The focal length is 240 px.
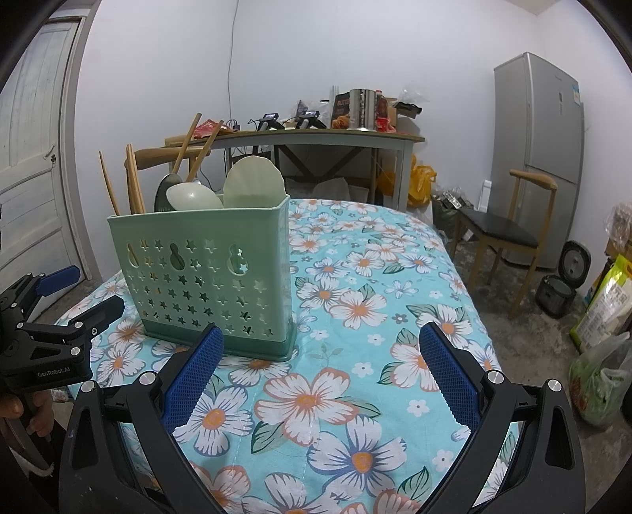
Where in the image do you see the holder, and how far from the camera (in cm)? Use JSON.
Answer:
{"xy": [209, 273], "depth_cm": 16.8}

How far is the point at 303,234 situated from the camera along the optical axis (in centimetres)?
47.4

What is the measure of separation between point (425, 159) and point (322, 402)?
2.121 metres

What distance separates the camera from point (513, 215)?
1014mm

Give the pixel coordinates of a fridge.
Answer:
(541, 158)

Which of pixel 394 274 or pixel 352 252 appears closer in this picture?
pixel 394 274

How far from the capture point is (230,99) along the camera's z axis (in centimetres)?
195.1

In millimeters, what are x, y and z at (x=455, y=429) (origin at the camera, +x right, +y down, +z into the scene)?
(104, 134, 133)

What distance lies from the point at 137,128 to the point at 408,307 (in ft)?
6.141

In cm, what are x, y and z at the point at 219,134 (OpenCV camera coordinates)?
(-41.4, -49.7, 80.9)

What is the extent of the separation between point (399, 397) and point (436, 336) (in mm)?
109

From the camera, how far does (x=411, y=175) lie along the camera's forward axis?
5.411ft

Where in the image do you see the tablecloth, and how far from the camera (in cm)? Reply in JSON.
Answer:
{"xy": [356, 308], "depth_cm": 27.6}

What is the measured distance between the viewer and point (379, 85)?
1.629 meters

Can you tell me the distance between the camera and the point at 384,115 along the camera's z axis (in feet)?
3.659

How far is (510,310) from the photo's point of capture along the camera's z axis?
1.012 meters

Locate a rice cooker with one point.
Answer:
(557, 293)

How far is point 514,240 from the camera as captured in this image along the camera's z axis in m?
0.784

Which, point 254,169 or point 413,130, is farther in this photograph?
point 413,130

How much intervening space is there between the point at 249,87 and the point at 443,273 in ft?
8.033

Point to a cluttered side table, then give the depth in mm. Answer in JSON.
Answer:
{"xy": [316, 138], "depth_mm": 777}

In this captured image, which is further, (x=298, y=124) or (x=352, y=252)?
(x=298, y=124)
